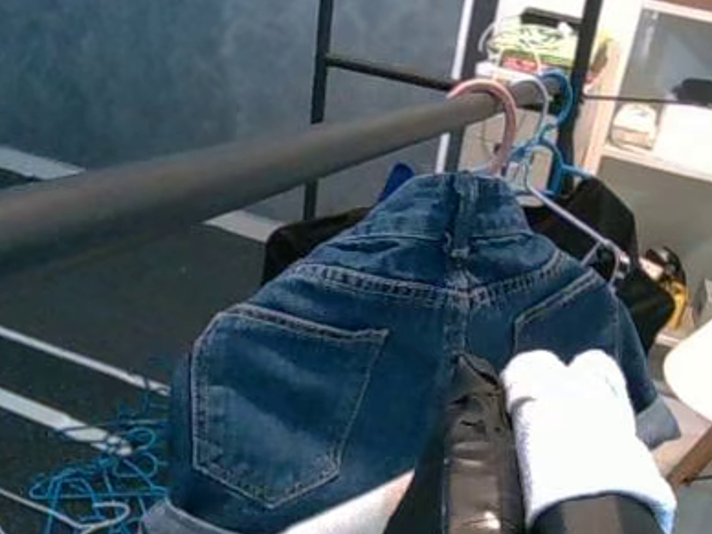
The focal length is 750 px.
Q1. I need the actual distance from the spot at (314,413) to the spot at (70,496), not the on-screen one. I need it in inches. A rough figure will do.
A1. roughly 38in

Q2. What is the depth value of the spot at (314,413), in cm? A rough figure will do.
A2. Around 52cm.

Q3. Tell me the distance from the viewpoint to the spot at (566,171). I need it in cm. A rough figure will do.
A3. The spot at (566,171) sits about 83cm away.

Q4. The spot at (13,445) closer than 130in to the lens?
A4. Yes.

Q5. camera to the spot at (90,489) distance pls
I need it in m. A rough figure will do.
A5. Roughly 1.32m.

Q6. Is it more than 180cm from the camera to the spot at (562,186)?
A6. No.

